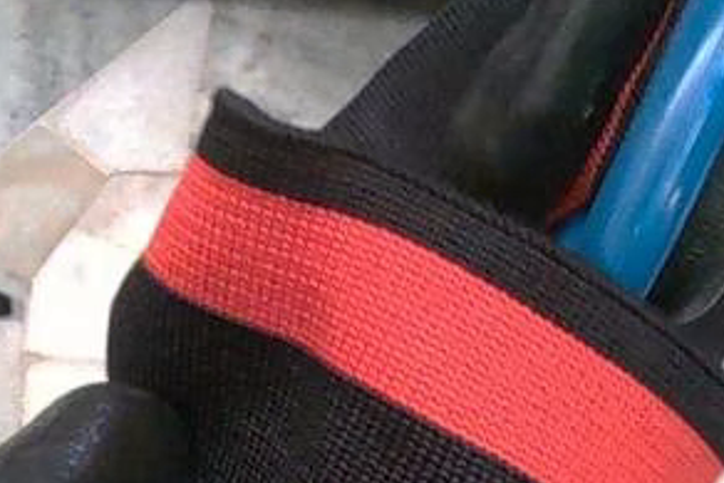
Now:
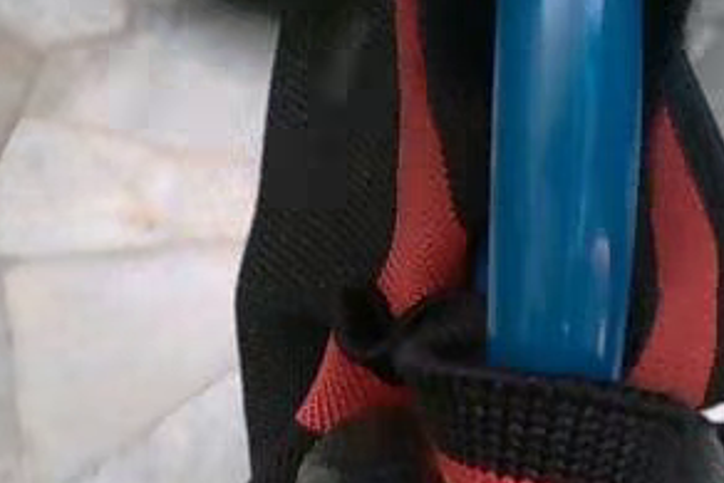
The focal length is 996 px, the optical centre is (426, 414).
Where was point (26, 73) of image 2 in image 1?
[85, 190]
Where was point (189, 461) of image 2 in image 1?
out of view
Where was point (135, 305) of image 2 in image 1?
hidden
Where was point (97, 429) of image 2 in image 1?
out of view
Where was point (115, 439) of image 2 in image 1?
out of view
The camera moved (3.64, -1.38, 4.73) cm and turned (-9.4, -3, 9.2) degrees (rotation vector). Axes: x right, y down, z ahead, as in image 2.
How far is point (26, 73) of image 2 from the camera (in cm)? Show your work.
Match in image 1: (85, 190)
Lens distortion: small
Without the rotation = (85, 190) rotated by (9.4, 3, -9.2) degrees = (82, 73)
Shift in x = 82 - 26 = 56 px
Pixels from centre = 82 - 426 = -344 px
Depth = (focal length * move right - pixels from centre * move ahead) / shift = (996 * 3.64 - (-344) * 4.73) / 56 = (3625.44 - (-1627.12)) / 56 = 5252.56 / 56 = 93.8 cm
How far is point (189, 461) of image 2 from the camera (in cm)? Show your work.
Match in image 1: out of view, so can't triangulate
Depth ≈ 79.9 cm
